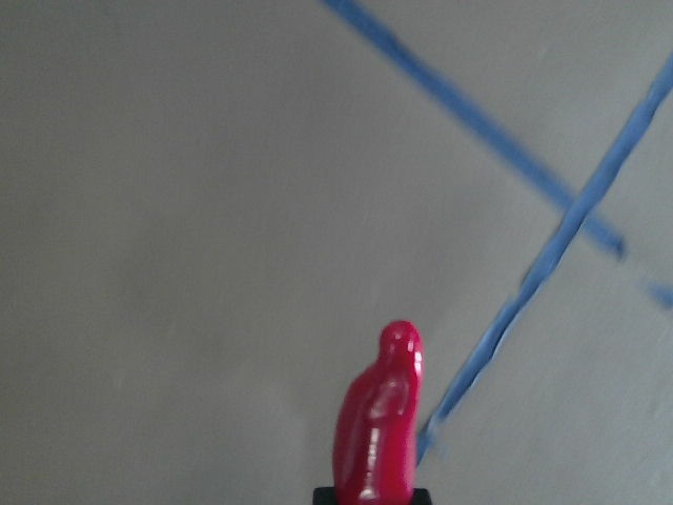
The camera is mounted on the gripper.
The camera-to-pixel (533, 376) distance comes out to 20cm.
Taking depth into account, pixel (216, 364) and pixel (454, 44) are 16cm apart.
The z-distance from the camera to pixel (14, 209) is 18cm.
